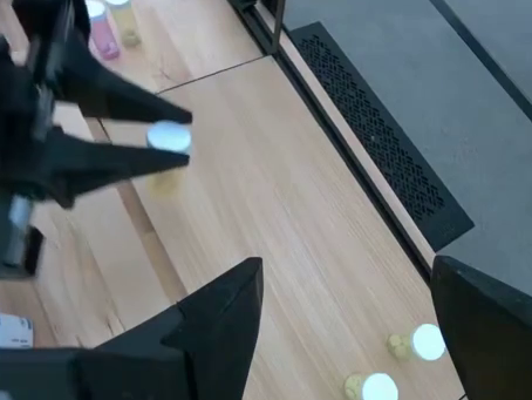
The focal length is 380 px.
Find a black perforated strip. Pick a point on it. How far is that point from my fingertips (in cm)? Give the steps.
Where the fingertips would meet: pixel (351, 273), depth ≈ 10.9 cm
Black perforated strip: pixel (386, 143), depth ≈ 82.2 cm
Ahead = object depth - fingertip depth = 82.2 - 10.9 = 71.3 cm
Right of the fingertips ≈ 14.4 cm
Down from the fingertips ≈ -15.9 cm
Straight-line distance = √(ahead² + right² + down²) = √(71.3² + 14.4² + (-15.9)²) = 74.5 cm
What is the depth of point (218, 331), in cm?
7.1
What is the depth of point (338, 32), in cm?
171.5
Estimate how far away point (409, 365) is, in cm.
34.1
